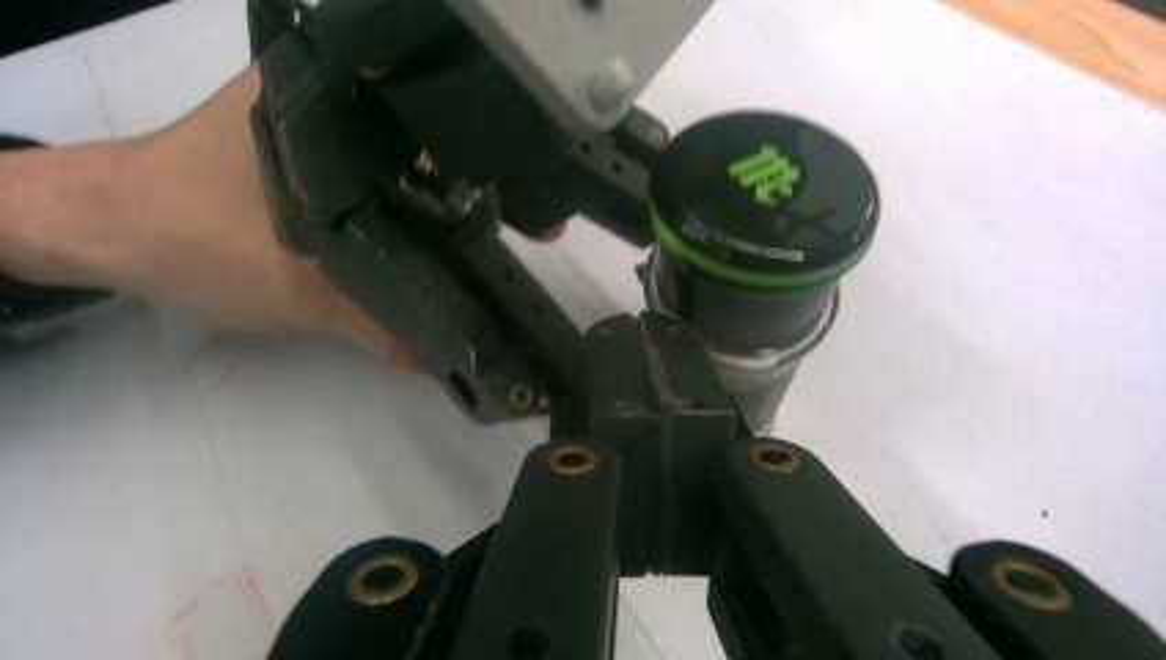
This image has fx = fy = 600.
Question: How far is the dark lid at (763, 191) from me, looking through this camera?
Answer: ~105 mm

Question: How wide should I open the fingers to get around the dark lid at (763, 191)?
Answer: ~38 mm

